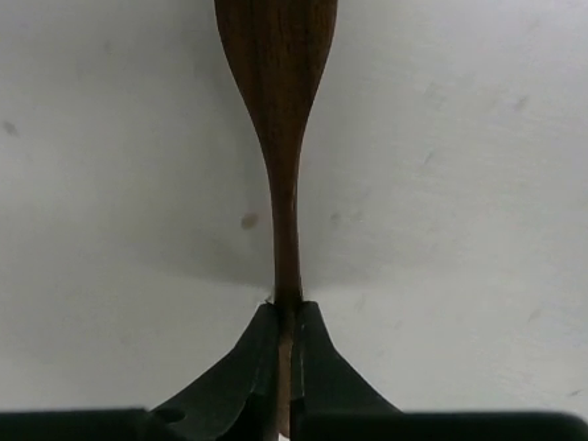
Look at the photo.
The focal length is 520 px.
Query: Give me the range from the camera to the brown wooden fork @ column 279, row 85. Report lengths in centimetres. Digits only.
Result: 12
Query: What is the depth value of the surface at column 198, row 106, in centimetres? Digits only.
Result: 14
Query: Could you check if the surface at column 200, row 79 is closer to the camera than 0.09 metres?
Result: Nope
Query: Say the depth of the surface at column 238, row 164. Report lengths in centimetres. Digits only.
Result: 14
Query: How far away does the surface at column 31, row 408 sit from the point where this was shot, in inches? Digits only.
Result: 7
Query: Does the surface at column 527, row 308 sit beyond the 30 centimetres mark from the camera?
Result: Nope
